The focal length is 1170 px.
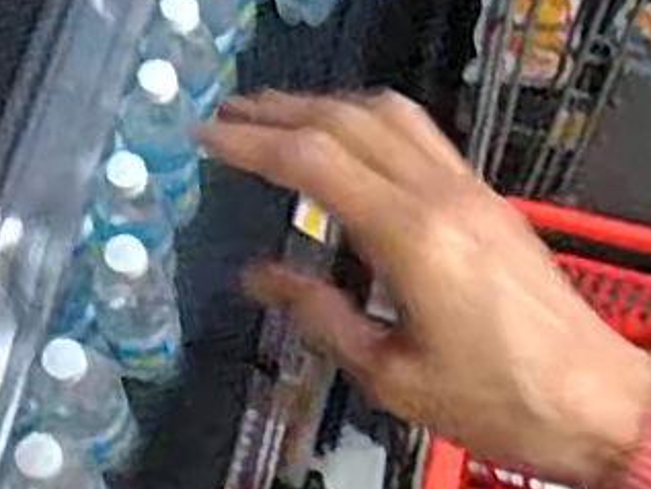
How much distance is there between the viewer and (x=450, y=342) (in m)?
0.369

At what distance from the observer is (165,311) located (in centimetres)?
92.6

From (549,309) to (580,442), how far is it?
0.043m

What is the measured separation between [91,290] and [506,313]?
0.567m

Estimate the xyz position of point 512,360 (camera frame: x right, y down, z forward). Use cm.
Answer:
(5.6, 3.5, 36.5)

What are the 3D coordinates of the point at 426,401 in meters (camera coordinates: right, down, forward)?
(0.031, 0.049, 0.377)

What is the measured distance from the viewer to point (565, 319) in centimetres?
38.3

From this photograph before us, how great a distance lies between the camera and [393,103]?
1.354 feet

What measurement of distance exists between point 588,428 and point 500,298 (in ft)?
0.151

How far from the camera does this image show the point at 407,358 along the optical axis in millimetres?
375

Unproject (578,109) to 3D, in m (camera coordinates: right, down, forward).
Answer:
(0.193, -0.105, 0.923)

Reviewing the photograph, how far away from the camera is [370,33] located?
120.4 cm

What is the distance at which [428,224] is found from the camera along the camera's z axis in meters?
0.371

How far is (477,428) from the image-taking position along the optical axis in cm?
37.3

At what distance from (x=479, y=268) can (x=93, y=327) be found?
22.76 inches

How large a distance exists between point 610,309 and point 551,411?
20.62 inches

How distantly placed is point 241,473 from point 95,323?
0.185 metres

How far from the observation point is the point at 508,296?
370 millimetres
